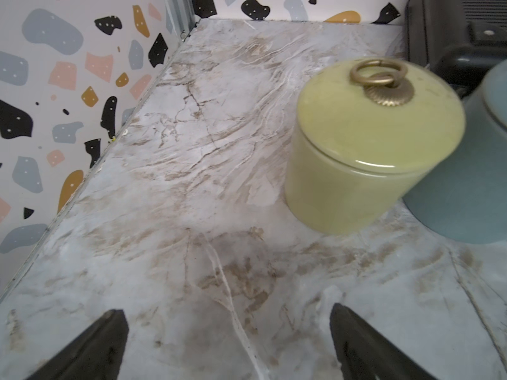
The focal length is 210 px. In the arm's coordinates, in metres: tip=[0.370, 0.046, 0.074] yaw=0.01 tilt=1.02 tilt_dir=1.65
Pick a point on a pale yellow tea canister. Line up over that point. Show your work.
Pale yellow tea canister: at (381, 125)
Going straight down, the gripper lands at: (239, 325)
Error right in the picture ≈ 0.077 m
Error up in the picture ≈ 0.074 m
Picture right, in the arm's axes = (cos(yaw), sin(yaw)) = (cos(0.01), sin(0.01)) = (1.000, 0.010)
Picture up, in the arm's axes = (-sin(yaw), cos(yaw)) = (-0.010, 1.000)
Move = error right × picture right + error up × picture up = 0.077 × (1.000, 0.010) + 0.074 × (-0.010, 1.000) = (0.076, 0.075) m
New position = tip + move = (0.370, 0.046) + (0.076, 0.075) = (0.446, 0.121) m
Distance to move = √(0.076² + 0.075²) = 0.107 m
Lined up already (within 0.02 m)? 0.107 ≥ 0.02, so no
